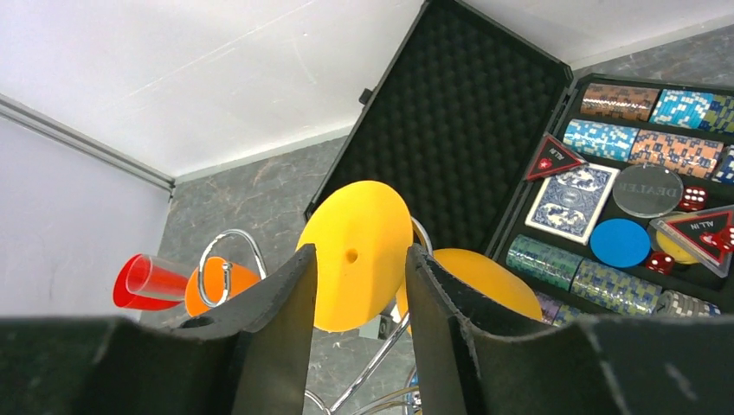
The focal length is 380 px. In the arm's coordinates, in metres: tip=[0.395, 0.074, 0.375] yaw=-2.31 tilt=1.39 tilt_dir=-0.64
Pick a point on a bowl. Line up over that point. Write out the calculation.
Bowl: pixel (490, 277)
Going straight down, the gripper lands at: (381, 263)
Error right in the picture ≈ 0.028 m
Error up in the picture ≈ 0.016 m (measured in the arm's xy plane; from this camera angle, the point appears below the landing spot)
Picture right, in the arm's axes = (cos(yaw), sin(yaw)) = (cos(-2.31), sin(-2.31)) = (-0.674, -0.739)
Picture up, in the arm's axes = (-sin(yaw), cos(yaw)) = (0.739, -0.674)
Move = error right * picture right + error up * picture up = 0.028 * (-0.674, -0.739) + 0.016 * (0.739, -0.674) = (-0.007, -0.031) m
New position = tip + move = (0.395, 0.074) + (-0.007, -0.031) = (0.388, 0.043) m
Length of the move = sqrt((-0.007)^2 + (-0.031)^2) = 0.032 m
Lined up before moving (within 0.02 m)? 0.032 >= 0.02, so no
